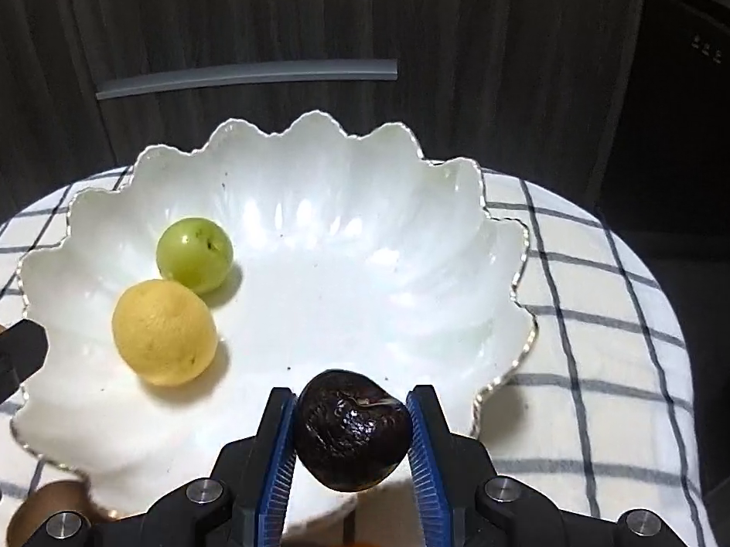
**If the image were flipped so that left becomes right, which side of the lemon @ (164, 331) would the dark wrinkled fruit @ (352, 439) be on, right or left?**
Left.

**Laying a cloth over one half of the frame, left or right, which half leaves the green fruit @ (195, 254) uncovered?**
Right.

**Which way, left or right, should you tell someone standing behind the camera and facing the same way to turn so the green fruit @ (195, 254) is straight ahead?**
Left.

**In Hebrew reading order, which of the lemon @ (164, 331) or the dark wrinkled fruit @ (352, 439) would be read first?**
The dark wrinkled fruit.

